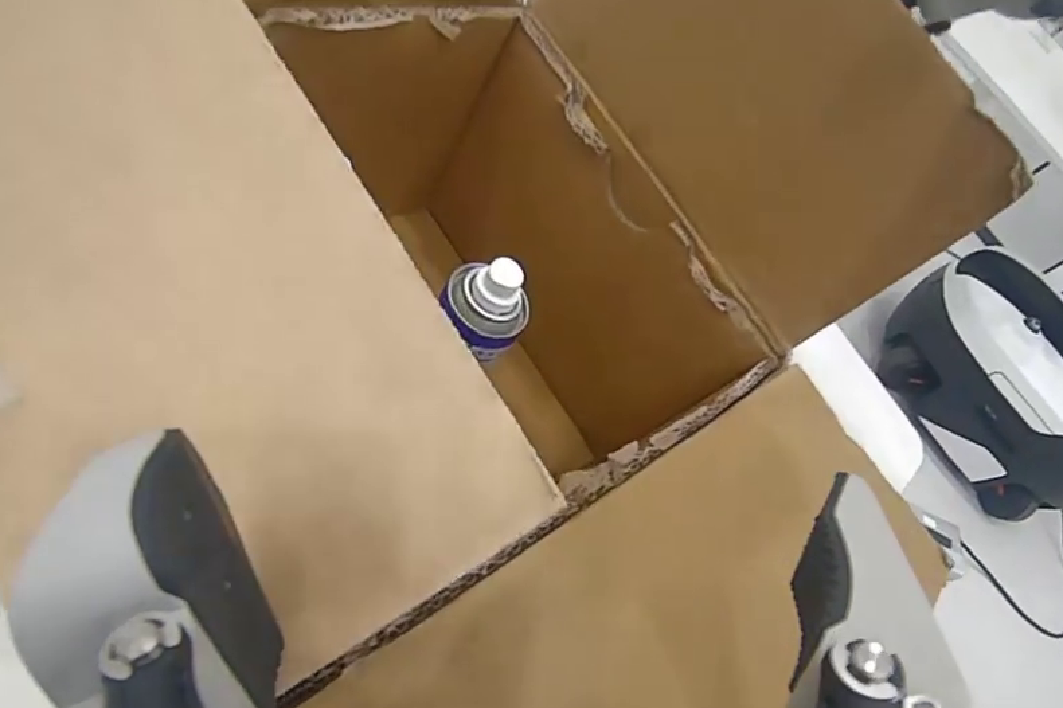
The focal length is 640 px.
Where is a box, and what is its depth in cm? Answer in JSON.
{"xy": [669, 136], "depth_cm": 31.1}
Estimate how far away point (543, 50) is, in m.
0.325
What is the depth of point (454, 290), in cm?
30.5
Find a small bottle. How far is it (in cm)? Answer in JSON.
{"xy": [484, 298], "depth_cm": 30.0}
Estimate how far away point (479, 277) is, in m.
0.301
